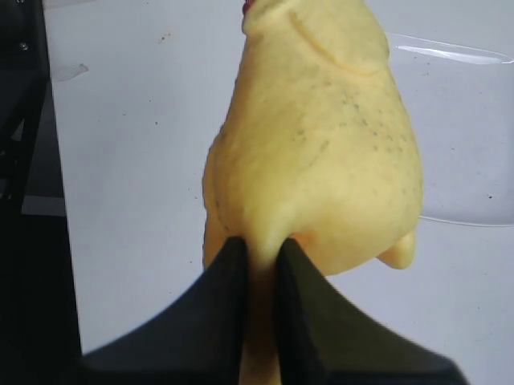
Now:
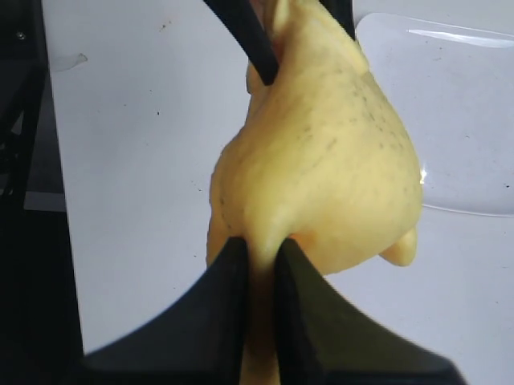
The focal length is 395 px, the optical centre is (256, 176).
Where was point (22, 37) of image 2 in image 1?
[24, 47]
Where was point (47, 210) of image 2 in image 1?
[46, 214]
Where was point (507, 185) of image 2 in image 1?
[490, 196]
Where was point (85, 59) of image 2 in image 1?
[86, 69]
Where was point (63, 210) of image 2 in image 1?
[63, 214]
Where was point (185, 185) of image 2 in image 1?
[181, 192]
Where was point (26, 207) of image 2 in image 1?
[23, 211]
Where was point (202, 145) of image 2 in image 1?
[199, 154]
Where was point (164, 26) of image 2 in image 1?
[163, 38]
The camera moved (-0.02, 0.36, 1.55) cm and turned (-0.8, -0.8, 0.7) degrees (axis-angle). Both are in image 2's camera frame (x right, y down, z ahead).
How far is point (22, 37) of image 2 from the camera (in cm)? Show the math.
In image 1: (24, 47)
Lens distortion: small
With the camera's turn undone = (24, 47) rotated by (0.8, 0.8, -0.7) degrees = (29, 45)
Shift in y = 45 - 37 = 8 px, too small to triangulate
Estimated depth ~ 44.5 cm
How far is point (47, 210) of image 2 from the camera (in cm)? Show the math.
In image 1: (46, 214)
Lens distortion: small
With the camera's turn undone = (46, 214) rotated by (0.8, 0.8, -0.7) degrees = (54, 211)
Shift in x = 54 - 47 = 7 px, too small to triangulate
Estimated depth ~ 46.6 cm
